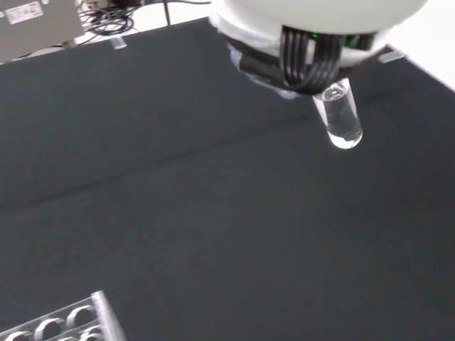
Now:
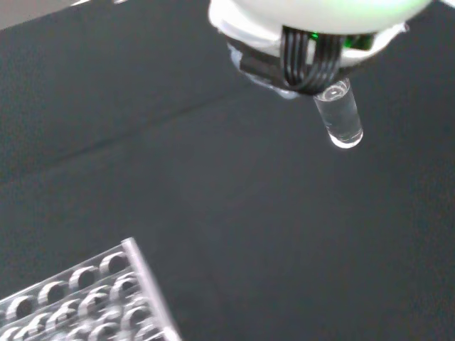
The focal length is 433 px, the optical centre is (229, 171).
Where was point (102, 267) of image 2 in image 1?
[69, 320]
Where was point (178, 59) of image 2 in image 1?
[164, 109]
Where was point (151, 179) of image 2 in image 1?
[128, 227]
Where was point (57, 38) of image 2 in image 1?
[49, 80]
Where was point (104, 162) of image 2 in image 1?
[82, 207]
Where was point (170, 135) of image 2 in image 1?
[151, 184]
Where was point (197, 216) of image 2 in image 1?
[170, 268]
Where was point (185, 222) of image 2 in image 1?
[158, 274]
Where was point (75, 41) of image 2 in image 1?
[65, 85]
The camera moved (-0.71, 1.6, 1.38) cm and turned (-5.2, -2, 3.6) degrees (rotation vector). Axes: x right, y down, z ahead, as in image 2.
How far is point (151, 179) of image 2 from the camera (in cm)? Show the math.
Same point in image 1: (128, 227)
Lens distortion: small
Corrected for the turn = (128, 227) rotated by (5.2, 2, -3.6) degrees = (147, 193)
Shift in y = 193 - 179 = 14 px
Pixels from centre = 193 - 171 = 22 px
Depth = (focal length * move down - pixels from centre * move ahead) / shift = (433 * 1.6 - 22 * 1.38) / 14 = (692.8 - 30.36) / 14 = 662.44 / 14 = 47.3 cm
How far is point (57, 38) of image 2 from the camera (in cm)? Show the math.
Same point in image 1: (49, 80)
Lens distortion: small
Corrected for the turn = (49, 80) rotated by (5.2, 2, -3.6) degrees = (56, 51)
Shift in y = 51 - 38 = 13 px
Pixels from centre = 51 - 171 = -120 px
Depth = (focal length * move down - pixels from centre * move ahead) / shift = (433 * 1.6 - (-120) * 1.38) / 13 = (692.8 - (-165.6)) / 13 = 858.4 / 13 = 66.0 cm
